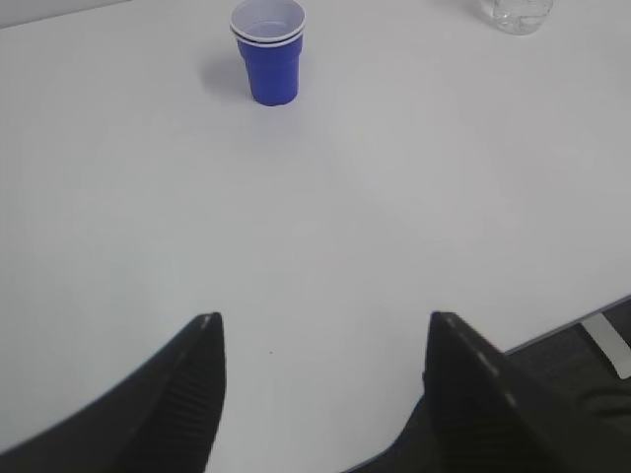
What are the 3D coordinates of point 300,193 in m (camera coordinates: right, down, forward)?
(-0.014, -0.025, 0.445)

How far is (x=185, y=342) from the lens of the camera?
0.10 meters

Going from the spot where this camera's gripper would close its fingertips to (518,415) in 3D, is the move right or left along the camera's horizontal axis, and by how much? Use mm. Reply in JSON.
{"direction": "right", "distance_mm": 28}

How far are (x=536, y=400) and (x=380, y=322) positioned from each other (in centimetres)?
29.9

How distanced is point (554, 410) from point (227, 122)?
0.46 m

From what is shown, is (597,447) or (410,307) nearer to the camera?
(597,447)

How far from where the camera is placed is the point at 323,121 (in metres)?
0.50

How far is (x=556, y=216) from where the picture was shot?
431 mm

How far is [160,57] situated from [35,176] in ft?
0.64

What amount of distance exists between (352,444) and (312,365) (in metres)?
0.06

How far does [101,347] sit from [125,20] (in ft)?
1.37

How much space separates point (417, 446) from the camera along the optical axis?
32.5 centimetres

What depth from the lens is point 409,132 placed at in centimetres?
48.9

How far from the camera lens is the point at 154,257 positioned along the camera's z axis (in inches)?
15.93

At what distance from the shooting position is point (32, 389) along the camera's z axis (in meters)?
0.34

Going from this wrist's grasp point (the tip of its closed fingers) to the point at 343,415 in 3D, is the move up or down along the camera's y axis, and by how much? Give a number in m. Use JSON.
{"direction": "down", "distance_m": 0.102}

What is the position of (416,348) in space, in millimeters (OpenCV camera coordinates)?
(75, 95, 362)

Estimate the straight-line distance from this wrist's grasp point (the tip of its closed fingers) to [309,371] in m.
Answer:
0.24

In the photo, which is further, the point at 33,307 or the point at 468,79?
the point at 468,79

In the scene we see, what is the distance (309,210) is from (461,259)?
13.7 centimetres

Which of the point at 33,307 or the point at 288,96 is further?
the point at 288,96

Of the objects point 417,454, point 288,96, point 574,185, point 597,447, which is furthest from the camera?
point 288,96

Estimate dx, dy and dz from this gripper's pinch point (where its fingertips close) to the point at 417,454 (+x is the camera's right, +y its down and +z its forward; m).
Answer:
(0.065, 0.123, 0.202)

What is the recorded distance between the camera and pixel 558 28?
0.59m

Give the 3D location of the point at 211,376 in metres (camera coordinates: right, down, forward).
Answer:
(-0.023, 0.034, 0.107)

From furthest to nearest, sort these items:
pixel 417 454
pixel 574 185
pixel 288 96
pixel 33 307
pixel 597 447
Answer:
pixel 288 96 → pixel 574 185 → pixel 33 307 → pixel 417 454 → pixel 597 447

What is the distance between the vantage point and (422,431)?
33.1 cm
